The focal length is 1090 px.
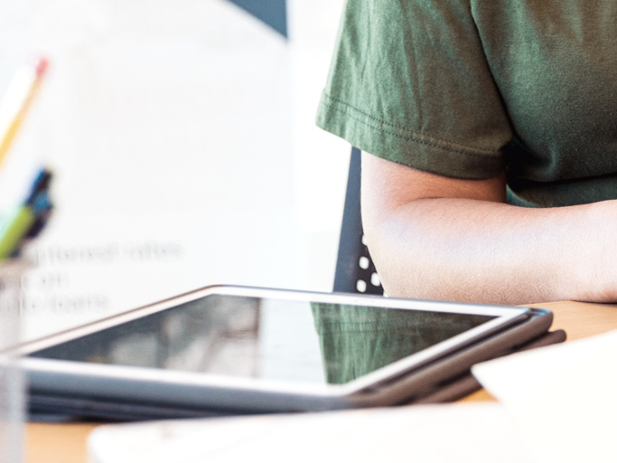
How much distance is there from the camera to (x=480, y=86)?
0.93m

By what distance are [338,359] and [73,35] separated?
1565mm

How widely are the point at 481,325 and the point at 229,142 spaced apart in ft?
5.11

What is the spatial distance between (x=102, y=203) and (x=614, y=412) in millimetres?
1671

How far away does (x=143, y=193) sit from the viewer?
195 centimetres

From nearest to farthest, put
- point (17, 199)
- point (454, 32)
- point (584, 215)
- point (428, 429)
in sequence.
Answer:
1. point (17, 199)
2. point (428, 429)
3. point (584, 215)
4. point (454, 32)

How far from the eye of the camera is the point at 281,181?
6.77ft

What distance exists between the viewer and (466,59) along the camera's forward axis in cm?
93

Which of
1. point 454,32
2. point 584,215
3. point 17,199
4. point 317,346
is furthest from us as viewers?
point 454,32

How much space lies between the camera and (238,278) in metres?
1.99

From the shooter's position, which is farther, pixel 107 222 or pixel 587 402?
pixel 107 222

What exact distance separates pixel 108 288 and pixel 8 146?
5.35 feet

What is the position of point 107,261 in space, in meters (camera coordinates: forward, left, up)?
(1.90, 0.35, -0.05)

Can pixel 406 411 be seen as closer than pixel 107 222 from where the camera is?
Yes

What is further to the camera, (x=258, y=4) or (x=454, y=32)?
(x=258, y=4)

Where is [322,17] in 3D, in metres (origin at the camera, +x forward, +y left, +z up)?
(2.07, -0.03, 0.41)

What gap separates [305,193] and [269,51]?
0.91 ft

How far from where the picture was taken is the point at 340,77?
99 centimetres

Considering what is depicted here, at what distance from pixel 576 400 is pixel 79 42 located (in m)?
1.70

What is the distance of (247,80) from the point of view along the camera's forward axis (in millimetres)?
2025

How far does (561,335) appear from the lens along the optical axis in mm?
525

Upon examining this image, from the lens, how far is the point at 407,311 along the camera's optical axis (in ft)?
1.74

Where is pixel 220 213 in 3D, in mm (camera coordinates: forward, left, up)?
(2011, 161, 32)
